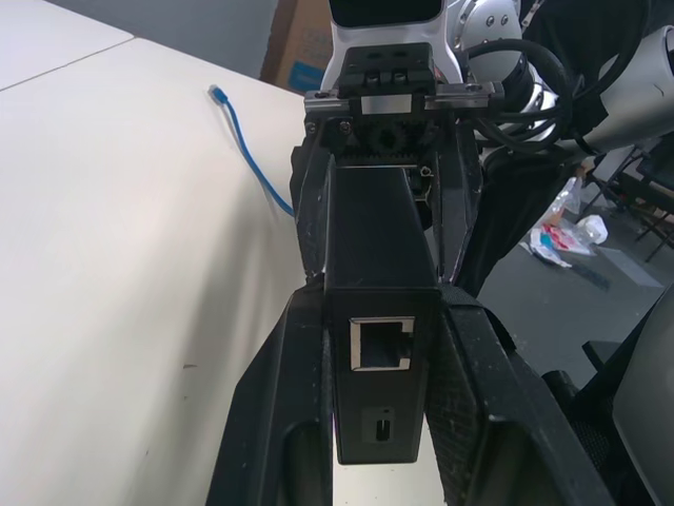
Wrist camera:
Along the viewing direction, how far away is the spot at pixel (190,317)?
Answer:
Roughly 0.236 meters.
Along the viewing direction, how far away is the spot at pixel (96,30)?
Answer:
Roughly 0.531 meters.
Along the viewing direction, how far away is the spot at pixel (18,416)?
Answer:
Roughly 0.167 meters.
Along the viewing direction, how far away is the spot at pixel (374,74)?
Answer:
Roughly 0.154 meters.
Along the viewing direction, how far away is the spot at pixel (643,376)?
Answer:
Roughly 0.331 meters.
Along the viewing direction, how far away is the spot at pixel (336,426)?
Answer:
Roughly 0.087 meters.
